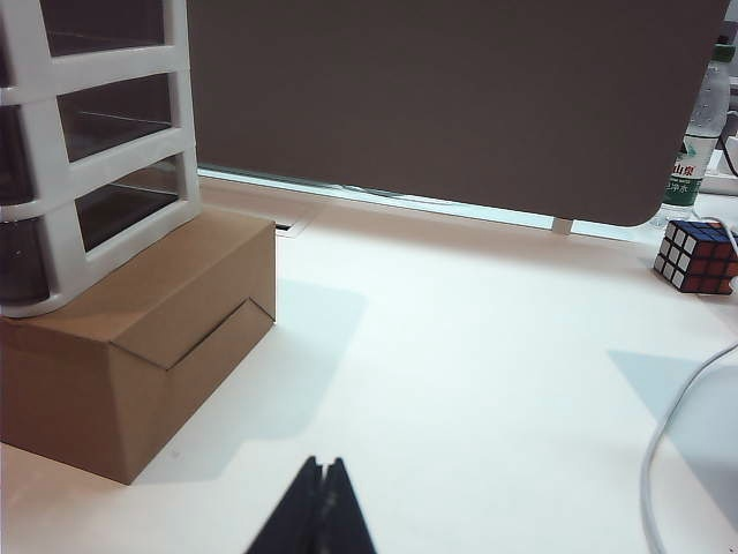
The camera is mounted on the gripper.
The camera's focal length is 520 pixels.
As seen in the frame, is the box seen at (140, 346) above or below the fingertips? Above.
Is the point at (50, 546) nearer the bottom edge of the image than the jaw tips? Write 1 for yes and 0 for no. 1.
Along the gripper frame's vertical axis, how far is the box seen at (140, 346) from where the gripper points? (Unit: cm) 8.7 centimeters down.
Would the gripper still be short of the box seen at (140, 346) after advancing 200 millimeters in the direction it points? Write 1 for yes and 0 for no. 0
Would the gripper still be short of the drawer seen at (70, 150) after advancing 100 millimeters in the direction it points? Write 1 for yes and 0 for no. 1
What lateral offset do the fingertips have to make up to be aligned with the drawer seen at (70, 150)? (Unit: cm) 14.3 centimeters to the left.
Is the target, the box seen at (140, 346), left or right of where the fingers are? Left.
